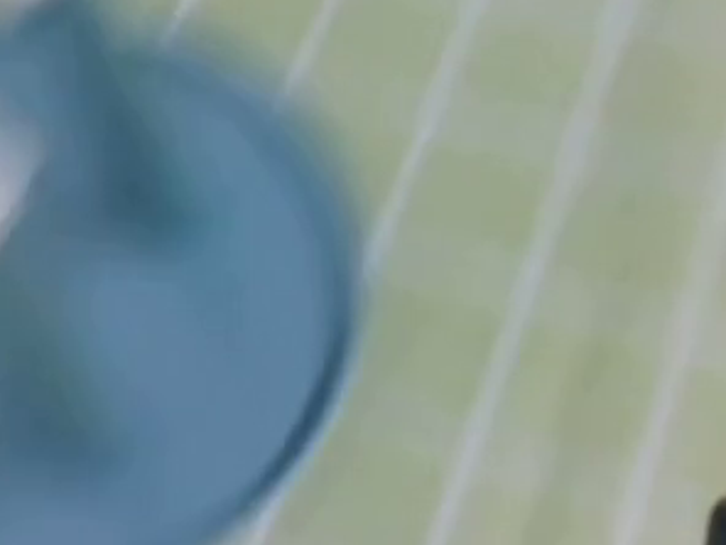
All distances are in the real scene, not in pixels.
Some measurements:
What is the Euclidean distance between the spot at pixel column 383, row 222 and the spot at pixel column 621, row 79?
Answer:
I'd say 7.9 cm.
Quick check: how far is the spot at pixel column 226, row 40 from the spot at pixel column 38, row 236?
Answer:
8.3 cm
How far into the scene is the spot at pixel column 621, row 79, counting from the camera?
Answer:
Approximately 42.1 cm.
